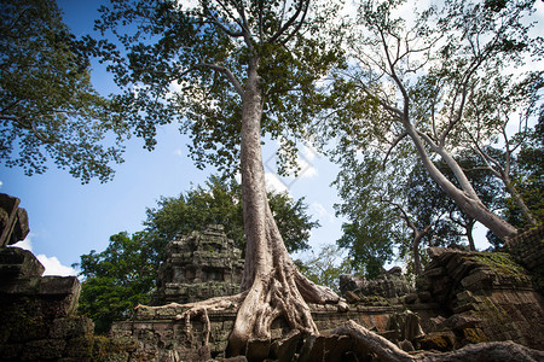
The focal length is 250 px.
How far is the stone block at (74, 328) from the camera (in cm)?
201.5
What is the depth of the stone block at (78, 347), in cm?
198.9
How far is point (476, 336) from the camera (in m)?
3.611
